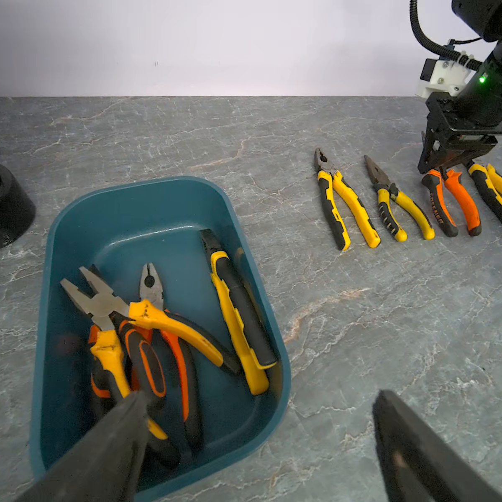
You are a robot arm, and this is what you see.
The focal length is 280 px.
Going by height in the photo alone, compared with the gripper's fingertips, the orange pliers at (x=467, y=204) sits higher.
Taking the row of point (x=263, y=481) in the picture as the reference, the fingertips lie above it.
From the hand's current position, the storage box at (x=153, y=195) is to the left.
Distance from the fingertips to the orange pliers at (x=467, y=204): 42.6 cm.
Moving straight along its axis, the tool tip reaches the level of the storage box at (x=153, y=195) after 23.3 cm.
